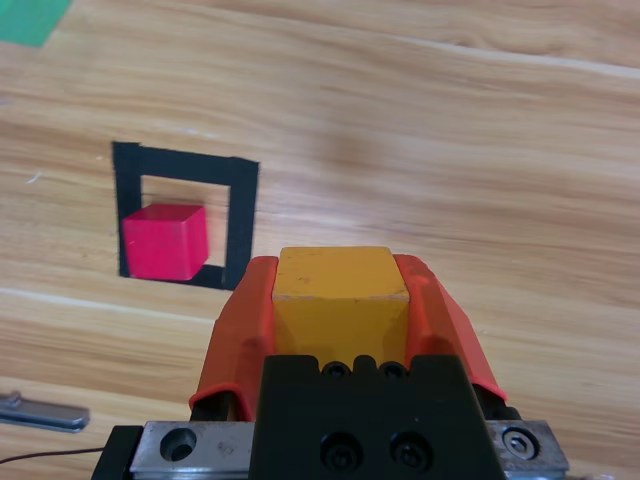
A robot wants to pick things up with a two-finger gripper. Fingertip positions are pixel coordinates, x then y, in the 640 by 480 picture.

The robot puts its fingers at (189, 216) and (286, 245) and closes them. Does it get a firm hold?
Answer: No

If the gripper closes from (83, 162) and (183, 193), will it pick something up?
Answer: No

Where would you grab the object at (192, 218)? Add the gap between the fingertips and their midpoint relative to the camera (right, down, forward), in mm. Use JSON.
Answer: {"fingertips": [[170, 181], [193, 281]], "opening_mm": 74, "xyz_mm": [-97, -10, 274]}

